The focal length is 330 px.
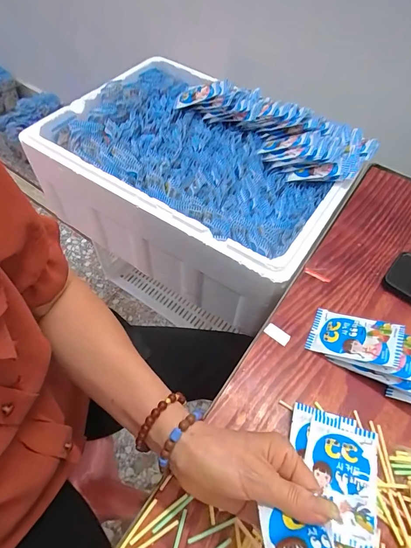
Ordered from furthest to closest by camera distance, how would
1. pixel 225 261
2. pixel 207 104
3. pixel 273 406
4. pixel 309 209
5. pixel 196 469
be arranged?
pixel 207 104 → pixel 309 209 → pixel 225 261 → pixel 273 406 → pixel 196 469

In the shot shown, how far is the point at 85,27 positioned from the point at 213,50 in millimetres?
706

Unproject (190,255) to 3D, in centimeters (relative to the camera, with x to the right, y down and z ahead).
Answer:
(-2.5, -3.1, 56.3)

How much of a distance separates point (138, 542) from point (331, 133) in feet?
2.172

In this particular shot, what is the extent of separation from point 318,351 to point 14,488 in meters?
0.361

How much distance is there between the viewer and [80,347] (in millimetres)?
322

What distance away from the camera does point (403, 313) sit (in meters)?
0.463

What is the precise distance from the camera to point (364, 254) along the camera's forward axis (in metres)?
0.522

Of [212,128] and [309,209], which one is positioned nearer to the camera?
[309,209]

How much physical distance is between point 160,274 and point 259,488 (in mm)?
484

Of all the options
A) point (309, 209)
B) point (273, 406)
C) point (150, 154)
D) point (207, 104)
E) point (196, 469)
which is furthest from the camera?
point (207, 104)

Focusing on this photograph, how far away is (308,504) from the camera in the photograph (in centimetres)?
23.4

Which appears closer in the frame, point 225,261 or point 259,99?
point 225,261

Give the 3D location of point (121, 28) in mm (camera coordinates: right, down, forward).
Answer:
(-246, -723, 979)

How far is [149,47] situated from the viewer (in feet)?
3.098

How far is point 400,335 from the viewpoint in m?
0.397

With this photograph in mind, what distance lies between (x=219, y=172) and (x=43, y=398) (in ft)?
1.598

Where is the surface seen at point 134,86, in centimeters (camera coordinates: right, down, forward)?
(-16.9, -45.0, 79.8)

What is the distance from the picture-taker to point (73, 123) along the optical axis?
680mm

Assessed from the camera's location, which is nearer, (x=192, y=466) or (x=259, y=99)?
(x=192, y=466)

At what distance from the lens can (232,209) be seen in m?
0.606

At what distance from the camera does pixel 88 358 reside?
0.318 meters
